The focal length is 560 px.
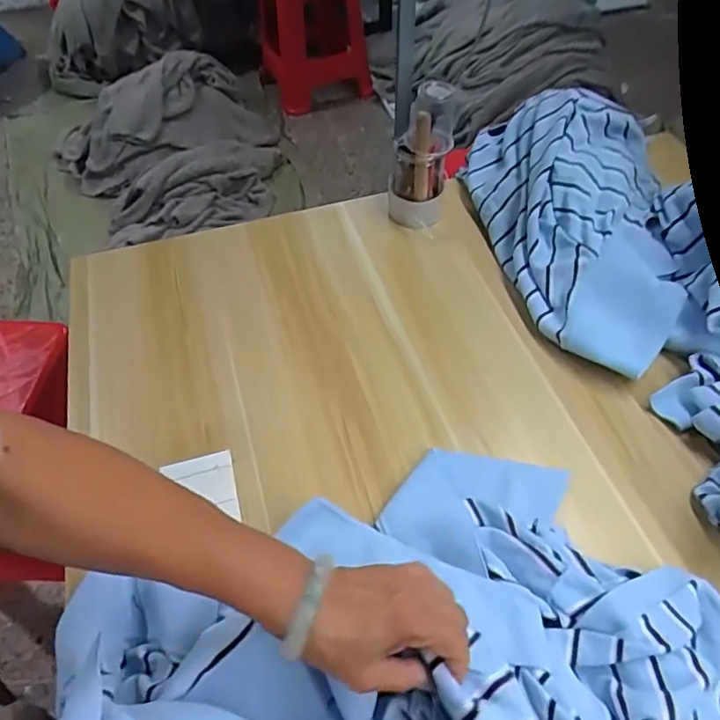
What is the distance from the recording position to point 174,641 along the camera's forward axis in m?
0.469

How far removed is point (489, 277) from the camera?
74.7 centimetres

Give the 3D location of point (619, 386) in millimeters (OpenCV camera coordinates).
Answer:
(303, 31, 652)

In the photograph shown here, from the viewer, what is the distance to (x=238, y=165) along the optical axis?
197.2 cm

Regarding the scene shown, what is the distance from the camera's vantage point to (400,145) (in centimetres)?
78.2

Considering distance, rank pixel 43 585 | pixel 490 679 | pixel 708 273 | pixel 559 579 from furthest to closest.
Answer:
pixel 43 585 → pixel 708 273 → pixel 559 579 → pixel 490 679

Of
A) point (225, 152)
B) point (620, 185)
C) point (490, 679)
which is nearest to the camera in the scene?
point (490, 679)

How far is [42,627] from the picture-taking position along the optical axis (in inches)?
46.52

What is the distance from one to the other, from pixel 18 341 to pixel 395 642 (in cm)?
95.3

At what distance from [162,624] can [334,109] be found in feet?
7.561

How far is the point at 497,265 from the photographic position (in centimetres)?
74.6

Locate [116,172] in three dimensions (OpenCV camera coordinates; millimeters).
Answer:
(-872, -674, 2001)

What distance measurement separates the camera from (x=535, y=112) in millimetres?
808

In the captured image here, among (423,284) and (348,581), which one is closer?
(348,581)

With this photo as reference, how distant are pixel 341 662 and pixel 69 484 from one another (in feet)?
0.624

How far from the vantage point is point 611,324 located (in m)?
0.662

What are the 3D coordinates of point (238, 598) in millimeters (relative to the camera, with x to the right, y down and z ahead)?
(-75, 147, 343)

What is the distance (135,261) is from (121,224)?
1247mm

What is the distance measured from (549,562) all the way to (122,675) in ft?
1.241

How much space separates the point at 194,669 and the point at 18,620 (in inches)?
40.88

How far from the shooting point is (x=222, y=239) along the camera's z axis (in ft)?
2.693

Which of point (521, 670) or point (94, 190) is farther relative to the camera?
point (94, 190)

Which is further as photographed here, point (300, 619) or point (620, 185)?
point (620, 185)
